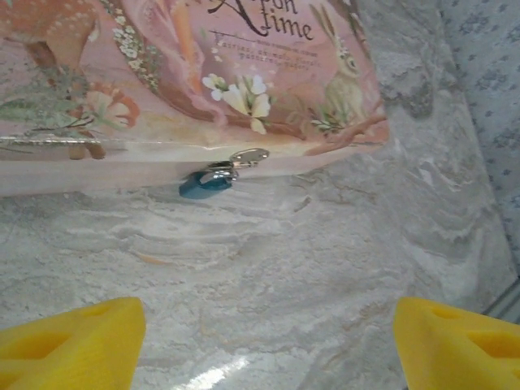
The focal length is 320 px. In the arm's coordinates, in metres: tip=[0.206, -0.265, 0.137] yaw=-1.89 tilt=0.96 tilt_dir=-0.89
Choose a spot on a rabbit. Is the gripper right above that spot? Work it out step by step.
Rabbit: at (344, 93)
Going straight down, the gripper lands at: (141, 305)
Error right in the picture ≈ 0.085 m
Error up in the picture ≈ 0.129 m
Picture right, in the arm's axes = (cos(yaw), sin(yaw)) = (cos(-1.89), sin(-1.89)) = (-0.314, -0.949)
Picture up, in the arm's axes = (-sin(yaw), cos(yaw)) = (0.949, -0.314)
Move = error right × picture right + error up × picture up = 0.085 × (-0.314, -0.949) + 0.129 × (0.949, -0.314) = (0.096, -0.121) m
Goal = tip + move = (0.206, -0.265) + (0.096, -0.121) = (0.302, -0.386) m
Length of the move = √(0.096² + (-0.121)²) = 0.154 m
Lined up (within 0.02 m)? 0.154 ≥ 0.02, so no
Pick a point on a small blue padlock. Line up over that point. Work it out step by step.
Small blue padlock: at (205, 183)
Going straight down, the gripper lands at: (141, 305)
Error right in the picture ≈ 0.016 m
Error up in the picture ≈ 0.067 m
Picture right, in the arm's axes = (cos(yaw), sin(yaw)) = (cos(-1.89), sin(-1.89)) = (-0.314, -0.949)
Picture up, in the arm's axes = (-sin(yaw), cos(yaw)) = (0.949, -0.314)
Move = error right × picture right + error up × picture up = 0.016 × (-0.314, -0.949) + 0.067 × (0.949, -0.314) = (0.059, -0.036) m
Goal = tip + move = (0.206, -0.265) + (0.059, -0.036) = (0.265, -0.301) m
Length of the move = √(0.059² + (-0.036)²) = 0.069 m
Lined up to begin with (within 0.02 m)? 0.069 ≥ 0.02, so no
